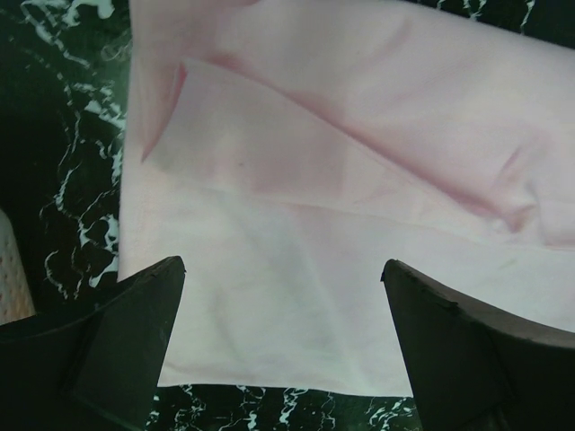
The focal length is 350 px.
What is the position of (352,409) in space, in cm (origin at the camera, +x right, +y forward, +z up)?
(6.8, 37.2, -20.4)

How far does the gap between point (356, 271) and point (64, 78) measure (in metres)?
0.206

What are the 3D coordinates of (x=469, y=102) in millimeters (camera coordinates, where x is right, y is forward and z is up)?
(100, 192, 64)

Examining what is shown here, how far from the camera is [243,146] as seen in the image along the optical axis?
0.188 m

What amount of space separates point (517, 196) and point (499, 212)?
0.050 feet

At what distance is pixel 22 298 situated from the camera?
0.626 feet

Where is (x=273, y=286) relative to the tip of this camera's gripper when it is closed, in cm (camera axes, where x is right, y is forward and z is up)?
(-0.9, 10.1, -2.9)

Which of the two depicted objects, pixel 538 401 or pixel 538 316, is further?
pixel 538 316

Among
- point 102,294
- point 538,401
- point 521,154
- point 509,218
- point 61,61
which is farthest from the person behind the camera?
point 509,218

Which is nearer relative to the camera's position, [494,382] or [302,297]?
[494,382]

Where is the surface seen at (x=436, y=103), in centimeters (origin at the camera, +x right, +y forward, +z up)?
(8.0, 19.0, 6.3)

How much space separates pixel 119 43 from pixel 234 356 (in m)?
0.236

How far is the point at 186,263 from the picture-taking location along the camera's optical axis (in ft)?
0.745

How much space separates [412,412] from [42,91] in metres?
0.447

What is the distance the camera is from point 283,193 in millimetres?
208

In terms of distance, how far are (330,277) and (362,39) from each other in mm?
155

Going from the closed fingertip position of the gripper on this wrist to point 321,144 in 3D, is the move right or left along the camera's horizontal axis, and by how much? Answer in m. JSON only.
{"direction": "right", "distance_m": 0.020}

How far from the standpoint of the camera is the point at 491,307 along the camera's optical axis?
9.7cm

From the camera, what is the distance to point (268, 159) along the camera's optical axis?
7.66 inches

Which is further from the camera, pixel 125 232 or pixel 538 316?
pixel 538 316

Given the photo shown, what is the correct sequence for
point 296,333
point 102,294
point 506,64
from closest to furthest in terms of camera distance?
point 102,294 → point 506,64 → point 296,333

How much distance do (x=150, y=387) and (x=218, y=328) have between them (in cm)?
15.8

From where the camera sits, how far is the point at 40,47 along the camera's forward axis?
0.149 m

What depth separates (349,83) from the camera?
17.8 centimetres

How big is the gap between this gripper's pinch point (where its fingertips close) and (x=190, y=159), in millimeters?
82

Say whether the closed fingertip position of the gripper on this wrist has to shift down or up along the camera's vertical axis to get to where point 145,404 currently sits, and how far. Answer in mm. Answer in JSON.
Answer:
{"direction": "down", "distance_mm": 38}

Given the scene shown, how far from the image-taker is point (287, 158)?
7.71 inches
